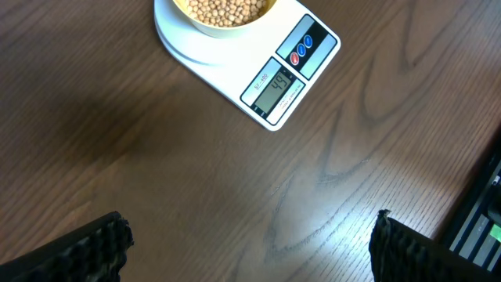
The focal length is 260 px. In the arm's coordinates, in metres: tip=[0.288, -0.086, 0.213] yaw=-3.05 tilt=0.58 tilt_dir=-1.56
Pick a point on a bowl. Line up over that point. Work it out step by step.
Bowl: pixel (216, 31)
Going straight down, the gripper lands at: (242, 190)
Error right in the image ≈ -0.030 m
Error up in the image ≈ 0.164 m
Image right, in the arm's axes = (cos(yaw), sin(yaw)) = (cos(-3.05), sin(-3.05)) = (-0.996, -0.091)
Image up, in the arm's axes = (-sin(yaw), cos(yaw)) = (0.091, -0.996)
Move = error right × image right + error up × image up = -0.030 × (-0.996, -0.091) + 0.164 × (0.091, -0.996) = (0.045, -0.161) m
New position = tip + move = (0.288, -0.086) + (0.045, -0.161) = (0.333, -0.247) m
Length of the move = √(0.045² + (-0.161)²) = 0.167 m
Lined up before moving (within 0.02 m)? 0.167 ≥ 0.02, so no
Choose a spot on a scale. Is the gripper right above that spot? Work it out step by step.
Scale: pixel (263, 66)
Going straight down, the gripper lands at: (242, 190)
Error right in the image ≈ 0.023 m
Error up in the image ≈ 0.149 m
Image right, in the arm's axes = (cos(yaw), sin(yaw)) = (cos(-3.05), sin(-3.05)) = (-0.996, -0.091)
Image up, in the arm's axes = (-sin(yaw), cos(yaw)) = (0.091, -0.996)
Move = error right × image right + error up × image up = 0.023 × (-0.996, -0.091) + 0.149 × (0.091, -0.996) = (-0.009, -0.150) m
New position = tip + move = (0.288, -0.086) + (-0.009, -0.150) = (0.279, -0.236) m
Length of the move = √((-0.009)² + (-0.150)²) = 0.150 m
Lined up (within 0.02 m)? 0.150 ≥ 0.02, so no
